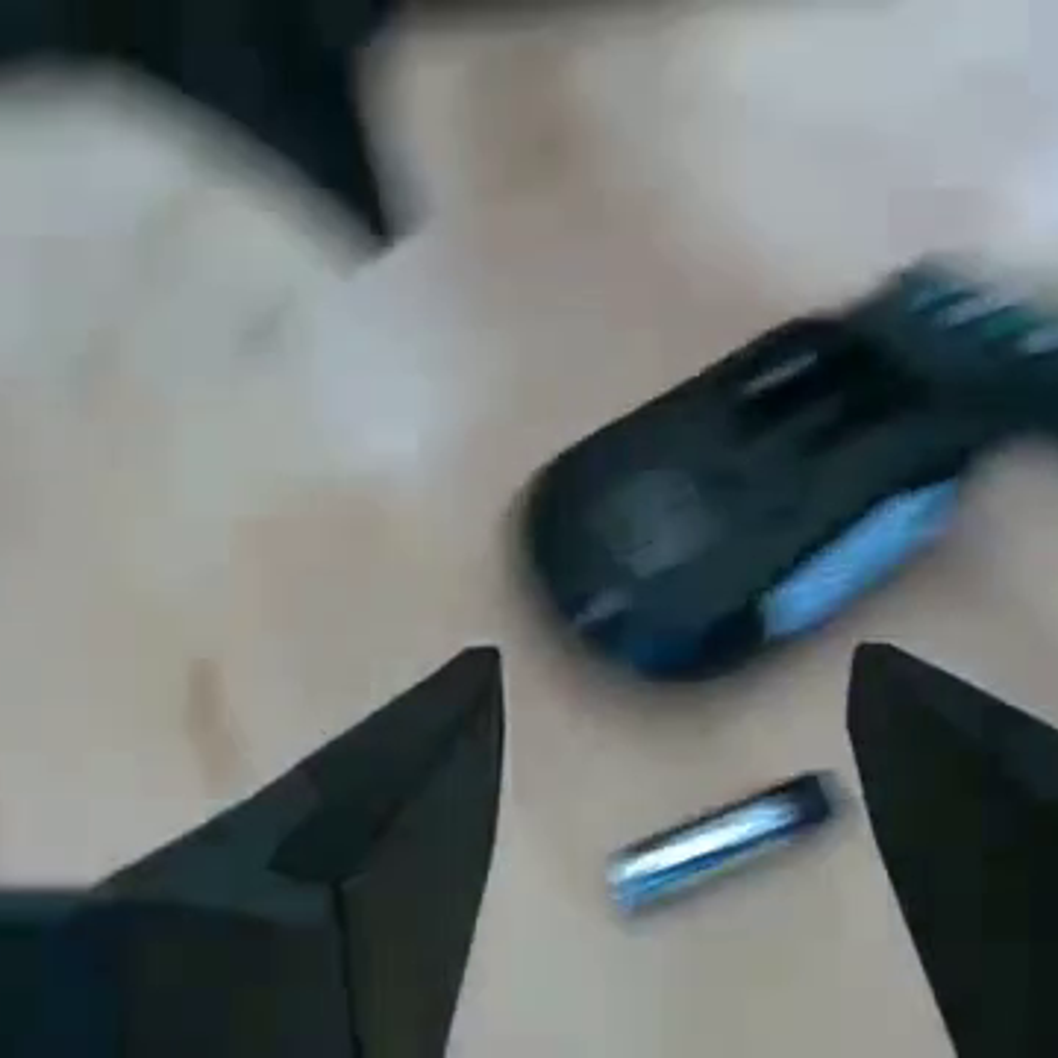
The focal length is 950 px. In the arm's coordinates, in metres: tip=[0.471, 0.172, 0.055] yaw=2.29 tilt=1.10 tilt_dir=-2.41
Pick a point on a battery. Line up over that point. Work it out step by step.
Battery: pixel (721, 839)
Going straight down, the gripper lands at: (673, 923)
Gap right in the image: about 0.009 m
Gap up in the image: about 0.013 m
Image right, in the arm's axes = (cos(yaw), sin(yaw)) = (cos(2.29), sin(2.29)) = (-0.659, 0.752)
Image up, in the arm's axes = (-sin(yaw), cos(yaw)) = (-0.752, -0.659)
Move = gap right * image right + gap up * image up = 0.009 * (-0.659, 0.752) + 0.013 * (-0.752, -0.659) = (-0.016, -0.002) m
New position = tip + move = (0.471, 0.172) + (-0.016, -0.002) = (0.455, 0.170) m
Distance to move = sqrt((-0.016)^2 + (-0.002)^2) = 0.016 m
Lined up to begin with (within 0.02 m)? 0.016 < 0.02, so yes
